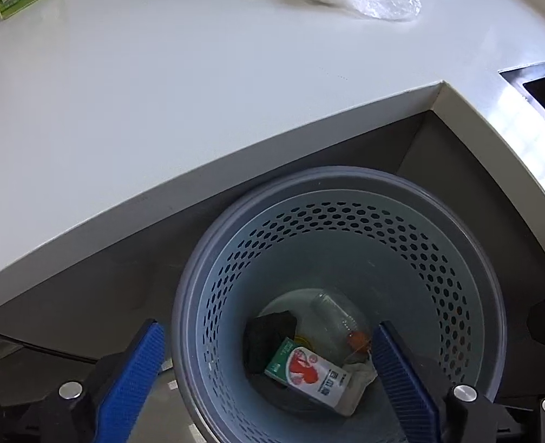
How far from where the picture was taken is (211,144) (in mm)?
201

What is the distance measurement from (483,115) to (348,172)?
0.13 meters

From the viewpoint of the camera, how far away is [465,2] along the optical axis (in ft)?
1.18

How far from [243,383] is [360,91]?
329mm

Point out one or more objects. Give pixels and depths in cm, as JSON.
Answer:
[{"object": "perforated bin", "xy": [339, 336], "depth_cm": 44.8}, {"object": "worktop", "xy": [160, 92], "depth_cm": 22.6}]

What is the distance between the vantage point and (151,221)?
20.9cm

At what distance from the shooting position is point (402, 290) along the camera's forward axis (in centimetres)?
35.8

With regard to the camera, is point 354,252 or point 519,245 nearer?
point 519,245

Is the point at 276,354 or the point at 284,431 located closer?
the point at 284,431

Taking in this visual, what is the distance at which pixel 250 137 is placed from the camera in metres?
0.20

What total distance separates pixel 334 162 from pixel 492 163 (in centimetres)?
14.4

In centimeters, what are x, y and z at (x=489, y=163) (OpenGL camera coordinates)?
(18.7, 5.2, -23.9)

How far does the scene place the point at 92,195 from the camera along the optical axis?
18.4 cm

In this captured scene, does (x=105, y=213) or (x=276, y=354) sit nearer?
(x=105, y=213)

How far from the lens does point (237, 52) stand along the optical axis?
0.25 m

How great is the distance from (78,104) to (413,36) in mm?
321

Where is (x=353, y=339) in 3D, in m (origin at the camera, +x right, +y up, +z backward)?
(0.116, -0.168, -0.442)

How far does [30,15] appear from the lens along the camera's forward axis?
350 millimetres
